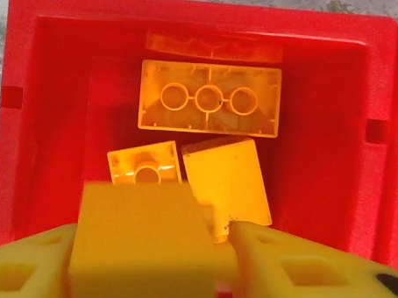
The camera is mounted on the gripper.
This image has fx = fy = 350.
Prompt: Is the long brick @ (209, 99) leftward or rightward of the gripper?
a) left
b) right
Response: b) right

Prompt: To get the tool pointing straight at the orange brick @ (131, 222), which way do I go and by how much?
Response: Left by 0.6 centimetres; up by 1.5 centimetres.

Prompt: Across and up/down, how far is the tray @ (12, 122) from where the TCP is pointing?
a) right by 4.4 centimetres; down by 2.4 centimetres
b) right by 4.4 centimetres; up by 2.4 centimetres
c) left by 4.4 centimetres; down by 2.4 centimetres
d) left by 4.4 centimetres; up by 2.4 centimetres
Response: d) left by 4.4 centimetres; up by 2.4 centimetres

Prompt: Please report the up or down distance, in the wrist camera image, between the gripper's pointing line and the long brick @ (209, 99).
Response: Up by 1.1 centimetres.

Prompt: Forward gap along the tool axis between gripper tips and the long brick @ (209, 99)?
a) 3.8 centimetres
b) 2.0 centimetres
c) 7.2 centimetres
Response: c) 7.2 centimetres

